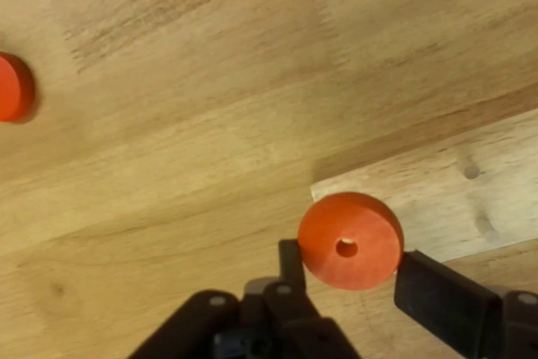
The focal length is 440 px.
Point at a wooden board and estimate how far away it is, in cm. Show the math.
Position in the image: (478, 191)
Edge pixels: (480, 127), (518, 242)
Size in the image = sqrt((518 - 480)**2 + (242 - 127)**2) = 121 px
Physical size ~ 5.3 cm
Depth = focal length * physical size / size in the image = 440 * 5.3 / 121 = 19.3 cm
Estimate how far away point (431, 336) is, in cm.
22.9
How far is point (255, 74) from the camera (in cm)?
21.4
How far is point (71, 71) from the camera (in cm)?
23.8
